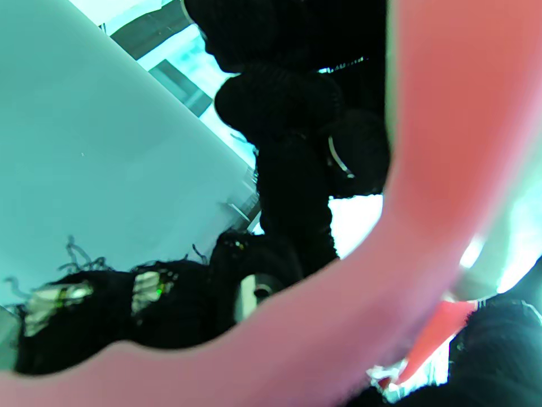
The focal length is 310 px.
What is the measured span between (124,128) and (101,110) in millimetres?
16

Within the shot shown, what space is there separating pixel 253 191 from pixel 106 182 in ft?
0.32

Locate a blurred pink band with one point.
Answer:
[416,197]

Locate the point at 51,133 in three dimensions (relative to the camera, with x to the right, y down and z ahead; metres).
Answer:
(-0.121, -0.039, 0.165)

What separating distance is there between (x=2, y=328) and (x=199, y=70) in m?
0.58

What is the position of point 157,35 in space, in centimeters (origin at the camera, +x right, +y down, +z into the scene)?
(-23.9, -35.1, 64.1)

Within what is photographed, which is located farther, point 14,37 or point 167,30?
point 167,30

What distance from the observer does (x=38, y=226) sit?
15.9 centimetres

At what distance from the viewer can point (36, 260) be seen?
15.9 centimetres

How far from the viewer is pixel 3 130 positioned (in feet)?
0.50

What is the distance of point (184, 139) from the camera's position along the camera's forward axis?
0.20 metres

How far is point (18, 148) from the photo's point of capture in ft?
0.51

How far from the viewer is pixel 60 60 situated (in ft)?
0.56

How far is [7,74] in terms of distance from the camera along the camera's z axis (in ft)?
0.51

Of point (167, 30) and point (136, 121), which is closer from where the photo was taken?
point (136, 121)

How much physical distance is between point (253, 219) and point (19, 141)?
0.14 m

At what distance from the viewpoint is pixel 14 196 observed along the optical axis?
155mm

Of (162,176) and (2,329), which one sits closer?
(162,176)
